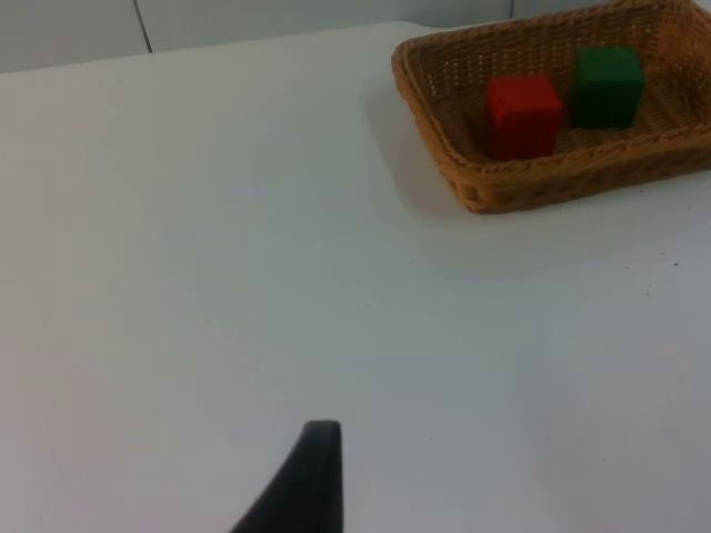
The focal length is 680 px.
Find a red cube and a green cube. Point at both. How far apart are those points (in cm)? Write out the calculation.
Red cube: at (524, 106), depth ≈ 53.9 cm
Green cube: at (608, 86), depth ≈ 56.2 cm
Gap in the image plane ≈ 7.6 cm
Depth gap = 56.2 - 53.9 = 2.3 cm
Straight-line distance = √(gap in the image plane² + depth gap²) = √(7.6² + 2.3²) = 7.9 cm
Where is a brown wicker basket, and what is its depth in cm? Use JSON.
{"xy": [442, 69], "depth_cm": 61.6}
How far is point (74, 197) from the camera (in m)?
0.584
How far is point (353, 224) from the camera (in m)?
0.551
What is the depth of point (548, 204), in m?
0.553
